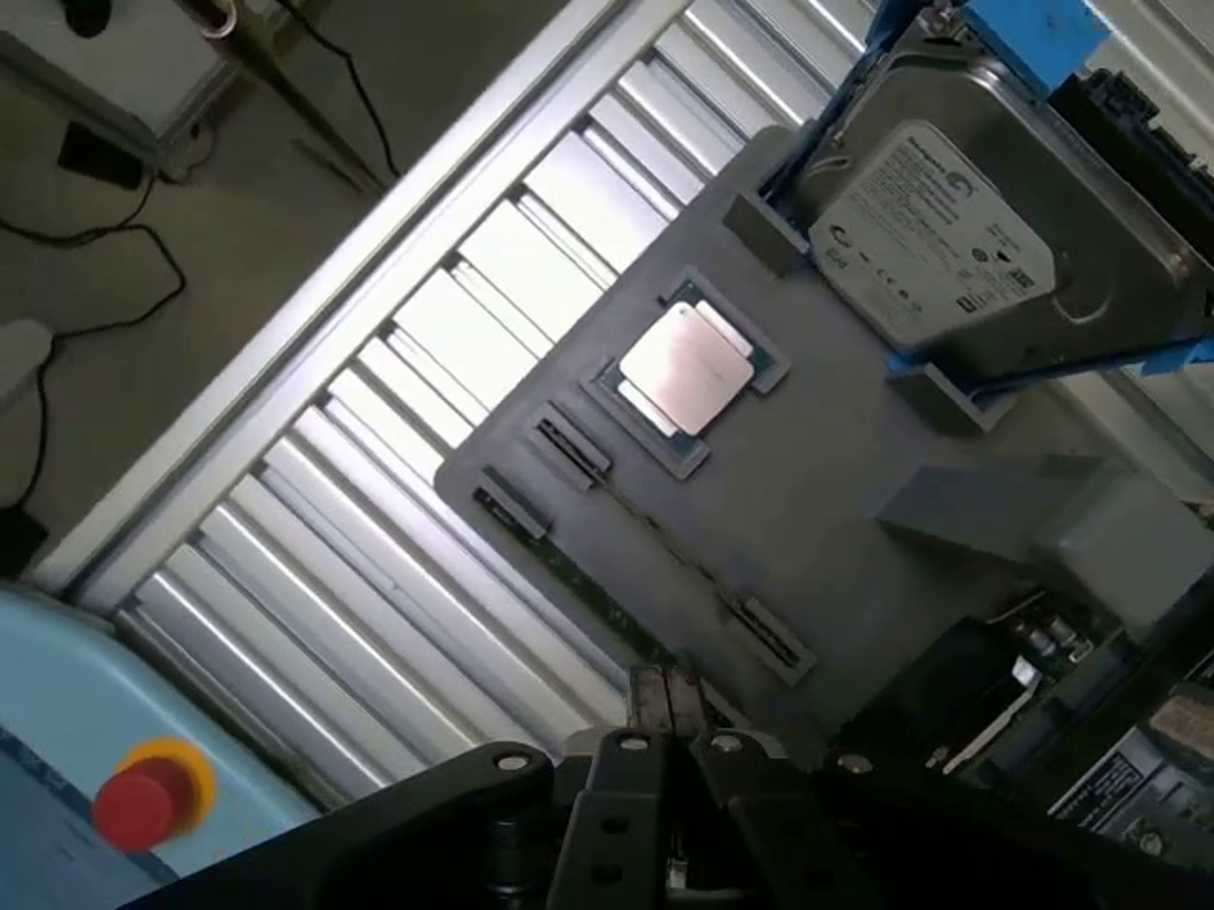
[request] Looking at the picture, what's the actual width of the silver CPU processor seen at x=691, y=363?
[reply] approx. 4.9 centimetres
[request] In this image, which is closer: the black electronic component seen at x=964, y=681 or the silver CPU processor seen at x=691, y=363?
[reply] the black electronic component
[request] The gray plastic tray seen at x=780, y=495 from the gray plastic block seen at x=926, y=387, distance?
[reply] approx. 6.9 centimetres
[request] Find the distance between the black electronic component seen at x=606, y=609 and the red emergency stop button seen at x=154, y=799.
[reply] approx. 17.2 centimetres
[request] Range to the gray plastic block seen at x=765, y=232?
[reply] approx. 27.8 centimetres
